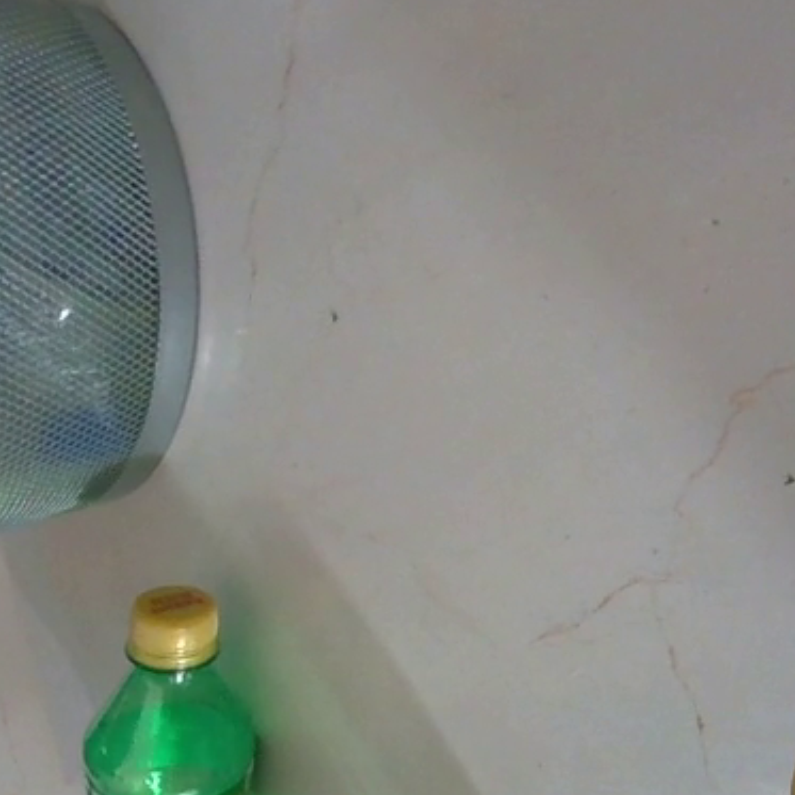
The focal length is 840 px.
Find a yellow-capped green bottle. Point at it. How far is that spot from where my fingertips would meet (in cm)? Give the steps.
Where the fingertips would meet: pixel (383, 755), depth ~ 9.4 cm
Yellow-capped green bottle: pixel (169, 749), depth ~ 28.5 cm
Forward = object depth - fingertip depth = 28.5 - 9.4 = 19.1 cm
Right of the fingertips ~ -7.0 cm
Down from the fingertips ~ 6.7 cm
Straight-line distance = sqrt(forward**2 + right**2 + down**2) = sqrt(19.1**2 + (-7.0)**2 + 6.7**2) = 21.4 cm
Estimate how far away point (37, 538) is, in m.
0.437
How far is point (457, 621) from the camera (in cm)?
24.1
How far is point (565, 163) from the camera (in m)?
0.193
